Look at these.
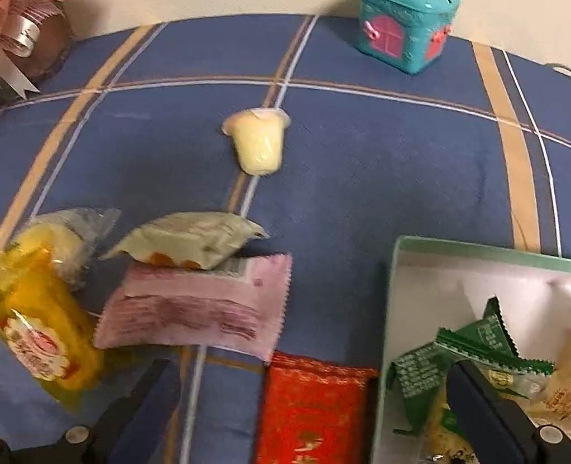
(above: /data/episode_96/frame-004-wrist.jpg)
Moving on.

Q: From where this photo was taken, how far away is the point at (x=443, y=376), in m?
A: 0.143
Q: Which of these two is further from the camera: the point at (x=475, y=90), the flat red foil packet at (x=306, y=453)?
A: point at (x=475, y=90)
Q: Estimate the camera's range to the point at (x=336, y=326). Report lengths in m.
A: 0.188
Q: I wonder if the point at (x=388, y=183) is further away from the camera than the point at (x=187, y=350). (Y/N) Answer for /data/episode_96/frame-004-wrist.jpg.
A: Y
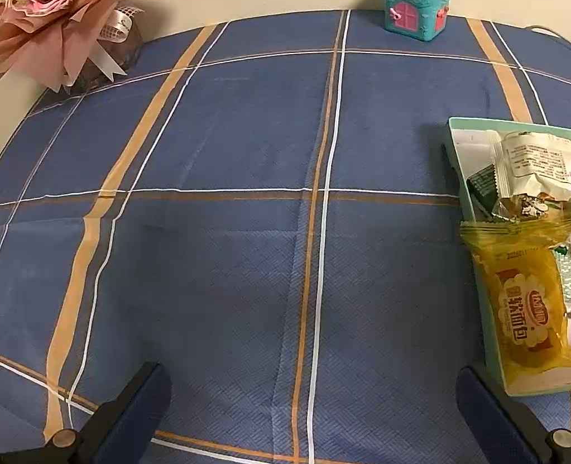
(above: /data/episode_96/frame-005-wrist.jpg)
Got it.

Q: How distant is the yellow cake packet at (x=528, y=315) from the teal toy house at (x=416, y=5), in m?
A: 0.401
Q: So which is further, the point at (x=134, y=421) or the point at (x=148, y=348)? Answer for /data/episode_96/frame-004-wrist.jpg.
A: point at (x=148, y=348)
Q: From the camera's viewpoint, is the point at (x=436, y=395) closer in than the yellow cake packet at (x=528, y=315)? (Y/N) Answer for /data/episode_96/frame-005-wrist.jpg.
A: N
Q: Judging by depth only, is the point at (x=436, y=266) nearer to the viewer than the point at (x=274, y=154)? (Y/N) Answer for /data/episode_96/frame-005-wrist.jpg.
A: Y
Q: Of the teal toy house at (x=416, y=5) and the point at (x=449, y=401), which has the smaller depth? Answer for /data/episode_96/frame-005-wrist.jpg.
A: point at (x=449, y=401)
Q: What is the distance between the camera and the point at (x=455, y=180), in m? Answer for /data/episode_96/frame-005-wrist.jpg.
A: 0.267
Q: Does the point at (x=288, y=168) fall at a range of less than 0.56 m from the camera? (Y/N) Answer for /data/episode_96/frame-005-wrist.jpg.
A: Y
